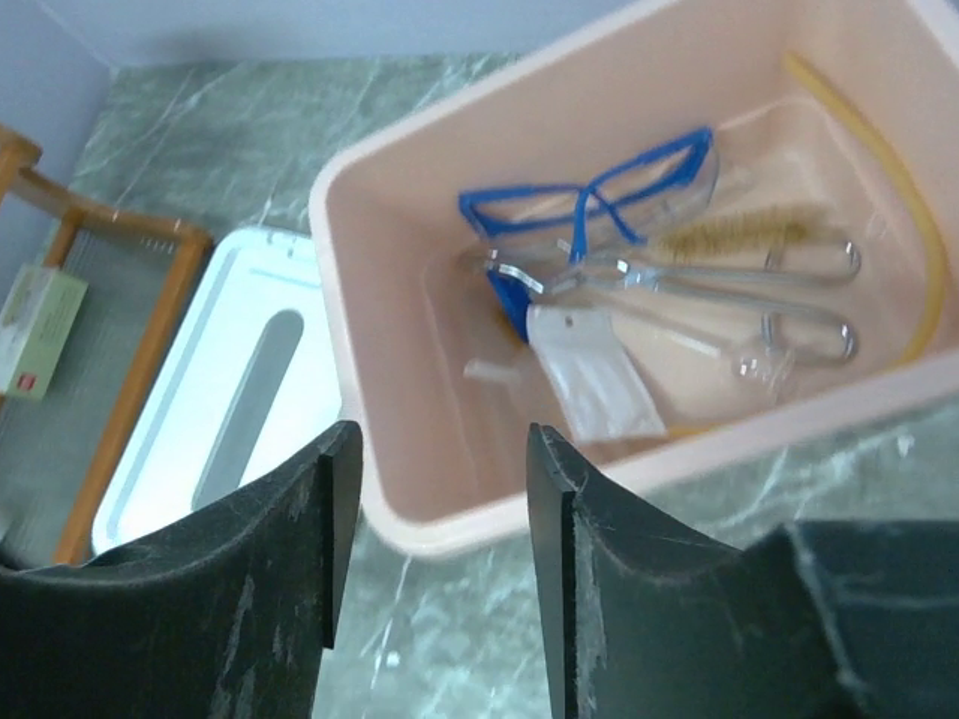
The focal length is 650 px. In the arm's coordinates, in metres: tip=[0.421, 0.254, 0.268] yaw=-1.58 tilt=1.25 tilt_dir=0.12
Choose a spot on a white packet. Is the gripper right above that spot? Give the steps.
White packet: at (604, 397)
Going straight down, the gripper lands at: (618, 530)
Gap right in the image ≈ 0.001 m
Gap up in the image ≈ 0.073 m
Image right, in the arm's axes = (cos(yaw), sin(yaw)) = (cos(-1.58), sin(-1.58)) = (-0.009, -1.000)
Image up, in the arm's axes = (-sin(yaw), cos(yaw)) = (1.000, -0.009)
Move = gap right · image right + gap up · image up = 0.001 · (-0.009, -1.000) + 0.073 · (1.000, -0.009) = (0.073, -0.002) m
Goal = tip + move = (0.421, 0.254) + (0.073, -0.002) = (0.494, 0.252) m
Distance to move = √(0.073² + (-0.002)²) = 0.073 m
Lined up (within 0.02 m)? 0.073 ≥ 0.02, so no
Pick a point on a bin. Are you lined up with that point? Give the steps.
Bin: at (670, 68)
Going straight down, the gripper lands at: (618, 530)
Gap right in the image ≈ 0.061 m
Gap up in the image ≈ 0.220 m
Image right, in the arm's axes = (cos(yaw), sin(yaw)) = (cos(-1.58), sin(-1.58)) = (-0.009, -1.000)
Image up, in the arm's axes = (-sin(yaw), cos(yaw)) = (1.000, -0.009)
Move = gap right · image right + gap up · image up = 0.061 · (-0.009, -1.000) + 0.220 · (1.000, -0.009) = (0.219, -0.063) m
Goal = tip + move = (0.421, 0.254) + (0.219, -0.063) = (0.640, 0.191) m
Distance to move = √(0.219² + (-0.063)²) = 0.228 m
Lined up (within 0.02 m)? 0.228 ≥ 0.02, so no
